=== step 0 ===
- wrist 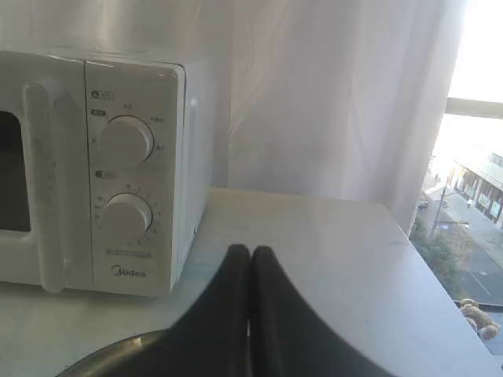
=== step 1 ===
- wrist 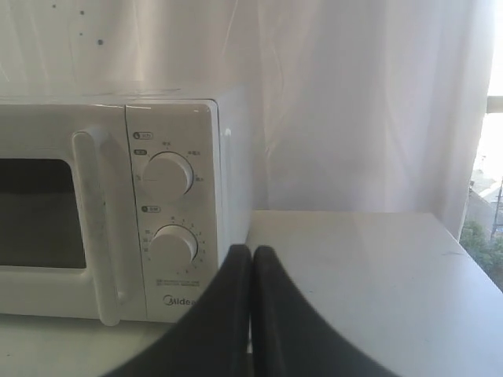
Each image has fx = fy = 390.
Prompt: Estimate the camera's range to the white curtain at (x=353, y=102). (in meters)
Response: 0.621 m

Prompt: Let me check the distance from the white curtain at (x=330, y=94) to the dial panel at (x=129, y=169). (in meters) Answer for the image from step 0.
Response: 0.402 m

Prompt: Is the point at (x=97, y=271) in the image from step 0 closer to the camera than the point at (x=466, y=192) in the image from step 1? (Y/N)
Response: Y

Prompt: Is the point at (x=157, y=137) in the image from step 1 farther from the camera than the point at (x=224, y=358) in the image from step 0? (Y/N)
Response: Y

